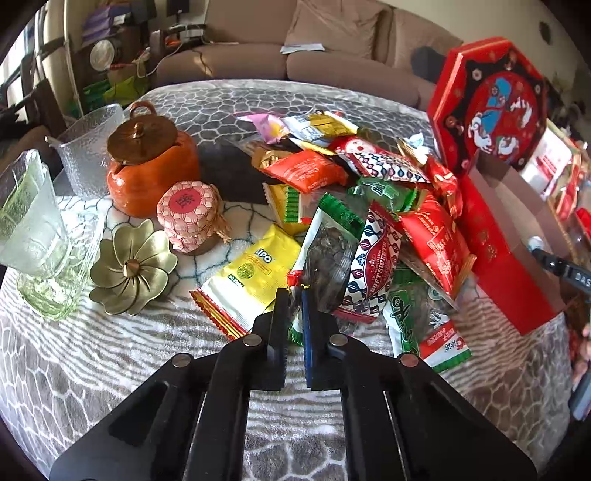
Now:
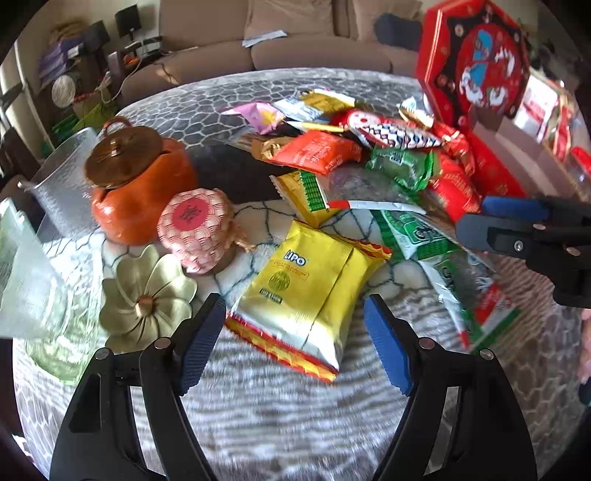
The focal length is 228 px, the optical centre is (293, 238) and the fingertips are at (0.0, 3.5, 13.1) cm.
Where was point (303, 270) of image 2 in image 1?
[267, 267]
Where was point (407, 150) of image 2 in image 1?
[390, 182]
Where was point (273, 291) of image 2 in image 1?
[238, 278]
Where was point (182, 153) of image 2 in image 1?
[191, 148]
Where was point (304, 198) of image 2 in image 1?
[285, 210]
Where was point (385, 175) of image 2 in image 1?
[365, 203]
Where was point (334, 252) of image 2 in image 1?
[298, 257]
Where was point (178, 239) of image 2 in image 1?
[170, 219]
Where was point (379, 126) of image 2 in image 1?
[369, 156]
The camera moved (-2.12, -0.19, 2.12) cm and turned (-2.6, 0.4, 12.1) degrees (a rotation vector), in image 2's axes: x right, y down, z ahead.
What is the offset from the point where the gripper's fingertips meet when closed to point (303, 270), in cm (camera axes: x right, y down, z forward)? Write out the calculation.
Match in image 1: (267, 267)
Lens distortion: small
Without the rotation = (267, 267) rotated by (2.6, -0.4, -12.1) degrees = (271, 262)
Parallax in x = 271 − 303 = -32 px
Pixels from centre = 271 − 293 = -22 px
Depth = (focal length × move right − pixels from centre × move ahead) / parallax = (228 × (-2.12) − (-22) × 2.12) / (-32) = (-483.36 − (-46.64)) / (-32) = -436.72 / (-32) = 13.6 cm
Right of the camera = (x − centre x) × depth / focal length = (303 − 293) × 13.6 / 228 = 0.6 cm
Down from the camera = (y − centre y) × depth / focal length = (270 − 238) × 13.6 / 228 = 1.9 cm
From the fingertips = (right, down, depth) − fingertips = (0.6, 1.9, 13.6) − (0.0, 3.5, 13.1) = (0.6, -1.6, 0.5) cm
Would the fingertips close on that exact spot? maybe
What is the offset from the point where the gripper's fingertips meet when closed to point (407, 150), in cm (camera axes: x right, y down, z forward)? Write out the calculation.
Match in image 1: (390, 182)
Lens distortion: too large to triangulate
Depth ≈ 15.5 cm
Right of the camera ≈ 9.0 cm
Down from the camera ≈ -7.0 cm
From the fingertips = (right, down, depth) − fingertips = (9.0, -7.0, 15.5) − (0.0, 3.5, 13.1) = (9.0, -10.5, 2.4) cm
Would the fingertips close on that exact spot? no
